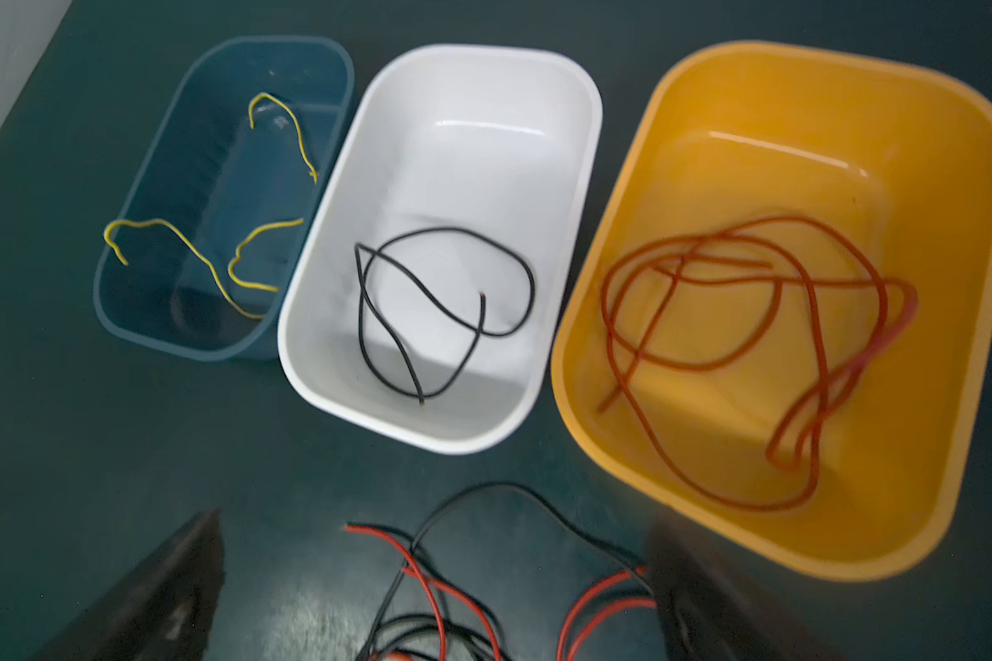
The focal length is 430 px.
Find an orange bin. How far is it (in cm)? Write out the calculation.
Position in the image: (927, 139)
Edge pixels: (731, 539), (835, 53)
Span in the image = √((835 − 731)² + (539 − 53)²) = 497 px
Physical span ≈ 24.8 cm
Depth = focal length × physical span ÷ span in the image = 430 × 24.8 ÷ 497 = 21.5 cm
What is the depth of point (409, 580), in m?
0.266
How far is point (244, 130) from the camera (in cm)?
41.0
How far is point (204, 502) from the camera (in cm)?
31.4
